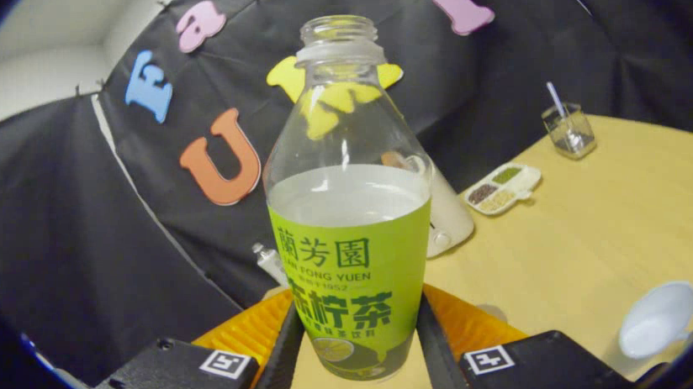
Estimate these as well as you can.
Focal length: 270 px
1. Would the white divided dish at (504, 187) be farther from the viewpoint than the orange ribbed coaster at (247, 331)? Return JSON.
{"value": true}
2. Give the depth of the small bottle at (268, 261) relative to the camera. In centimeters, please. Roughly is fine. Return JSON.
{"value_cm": 62}
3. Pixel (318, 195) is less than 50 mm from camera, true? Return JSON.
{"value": false}
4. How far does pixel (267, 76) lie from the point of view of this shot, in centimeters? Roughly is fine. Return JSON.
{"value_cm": 73}
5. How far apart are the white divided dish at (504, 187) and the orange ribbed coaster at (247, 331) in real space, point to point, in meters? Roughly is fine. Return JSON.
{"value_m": 0.56}
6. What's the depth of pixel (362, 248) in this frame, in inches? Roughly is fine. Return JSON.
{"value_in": 3}
